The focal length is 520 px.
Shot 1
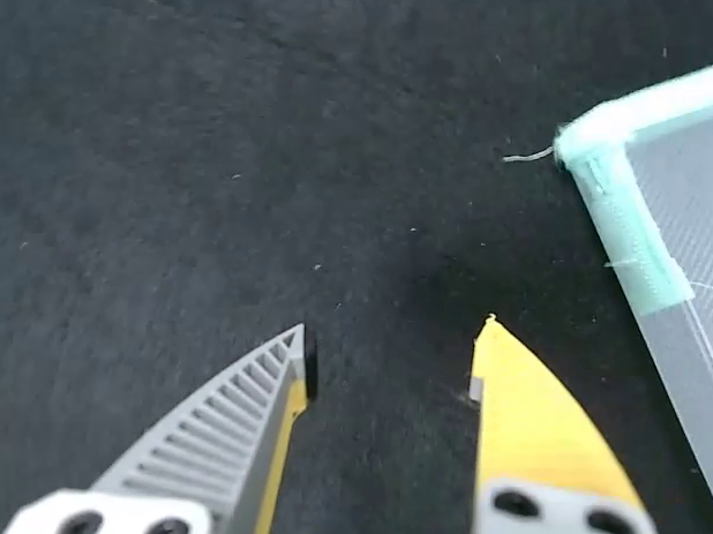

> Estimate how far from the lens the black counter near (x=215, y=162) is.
The black counter near (x=215, y=162) sits 0.168 metres from the camera.
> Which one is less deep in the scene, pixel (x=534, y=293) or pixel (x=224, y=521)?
Of the two, pixel (x=534, y=293) and pixel (x=224, y=521), the one nearest the camera is pixel (x=224, y=521).
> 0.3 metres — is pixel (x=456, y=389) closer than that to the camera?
Yes
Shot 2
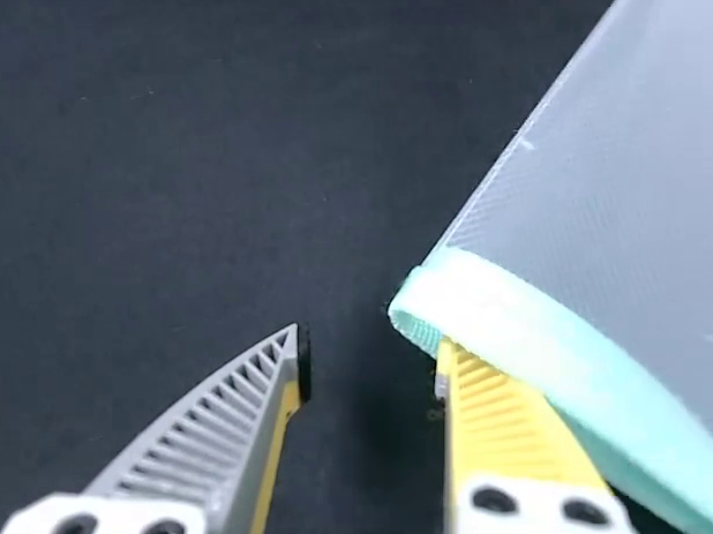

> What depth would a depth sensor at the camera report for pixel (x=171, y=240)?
Measured from the camera, pixel (x=171, y=240) is 0.166 metres away.
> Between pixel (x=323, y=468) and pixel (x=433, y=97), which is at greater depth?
Seen from the camera, of pixel (x=323, y=468) and pixel (x=433, y=97) the further one is pixel (x=433, y=97).
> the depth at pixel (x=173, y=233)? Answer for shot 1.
The distance from the camera to pixel (x=173, y=233) is 0.169 metres.
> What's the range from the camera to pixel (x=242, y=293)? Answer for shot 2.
The camera sees pixel (x=242, y=293) at a depth of 0.157 metres.
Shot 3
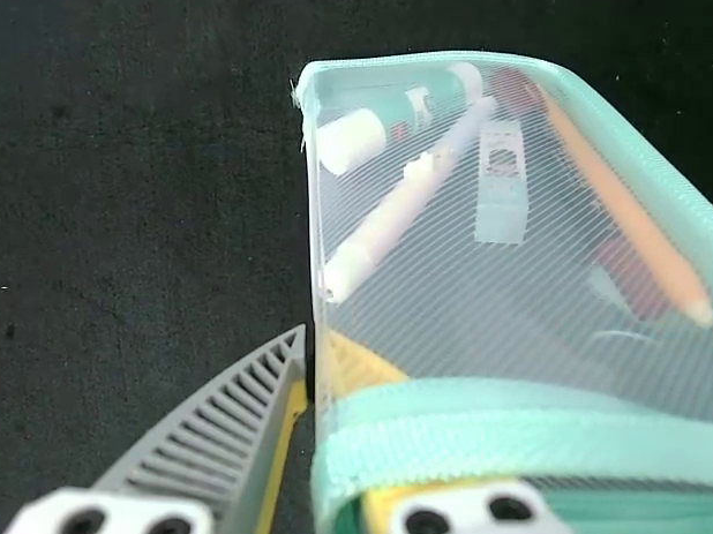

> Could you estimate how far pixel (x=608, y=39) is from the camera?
The camera depth at pixel (x=608, y=39) is 0.251 metres.
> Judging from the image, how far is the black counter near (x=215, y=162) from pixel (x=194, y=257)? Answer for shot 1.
In the real scene, the black counter near (x=215, y=162) and pixel (x=194, y=257) are separated by 0.032 metres, point to point.
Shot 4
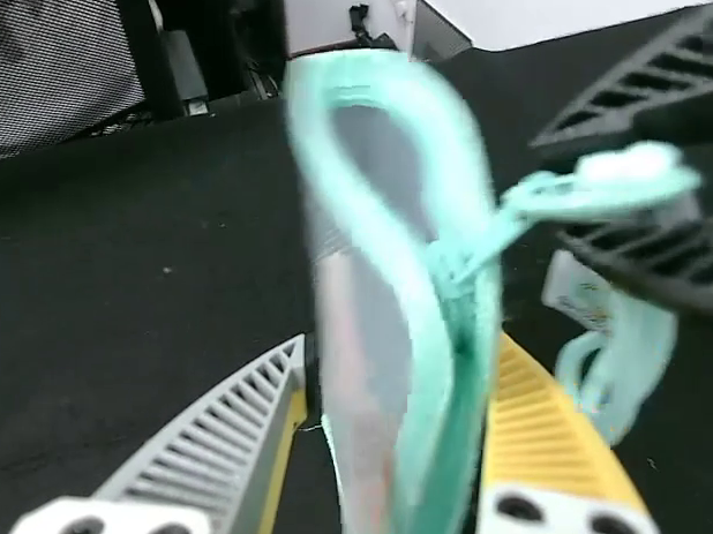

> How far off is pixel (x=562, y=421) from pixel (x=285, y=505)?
The distance of pixel (x=285, y=505) from pixel (x=562, y=421) is about 0.221 metres.
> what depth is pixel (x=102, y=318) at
The camera depth at pixel (x=102, y=318) is 0.346 metres.
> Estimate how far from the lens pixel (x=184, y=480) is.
The camera depth at pixel (x=184, y=480) is 0.086 metres.
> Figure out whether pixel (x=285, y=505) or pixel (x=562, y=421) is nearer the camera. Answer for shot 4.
Looking at pixel (x=562, y=421) and pixel (x=285, y=505), what sits nearer the lens is pixel (x=562, y=421).
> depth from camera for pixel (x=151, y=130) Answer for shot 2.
Relative to the camera, pixel (x=151, y=130) sits at a depth of 0.178 metres.
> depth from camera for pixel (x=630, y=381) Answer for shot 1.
Seen from the camera, pixel (x=630, y=381) lies at a depth of 0.174 metres.
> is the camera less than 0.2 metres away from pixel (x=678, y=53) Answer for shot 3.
No
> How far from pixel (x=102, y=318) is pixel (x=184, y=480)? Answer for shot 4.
The vector from pixel (x=184, y=480) to pixel (x=102, y=318) has a length of 0.296 metres.
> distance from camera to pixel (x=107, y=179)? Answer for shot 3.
The image puts pixel (x=107, y=179) at a depth of 0.269 metres.
